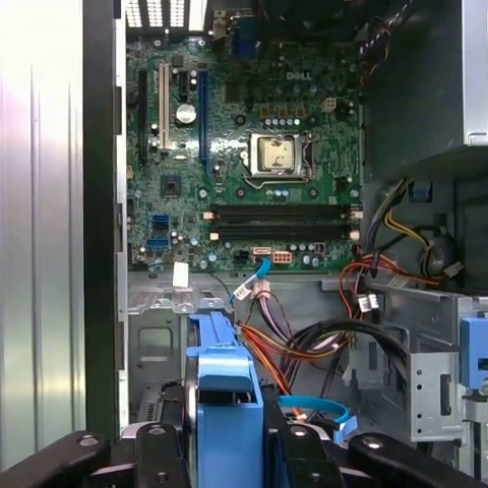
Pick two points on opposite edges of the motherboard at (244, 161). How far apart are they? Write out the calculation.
True span ~ 22.6 cm
Edge pixels: (244, 52), (244, 269)
Span in the image = 269 - 52 = 217 px
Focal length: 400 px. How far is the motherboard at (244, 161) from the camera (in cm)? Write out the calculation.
Distance from the camera = focal length * true span / span in the image = 400 * 22.6 / 217 = 41.7 cm
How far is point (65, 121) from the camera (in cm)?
42.9
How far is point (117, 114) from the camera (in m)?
0.261
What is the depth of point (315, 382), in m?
0.428
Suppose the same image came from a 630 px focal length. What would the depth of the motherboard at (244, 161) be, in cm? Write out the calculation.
Distance from the camera = focal length * true span / span in the image = 630 * 22.6 / 217 = 65.6 cm
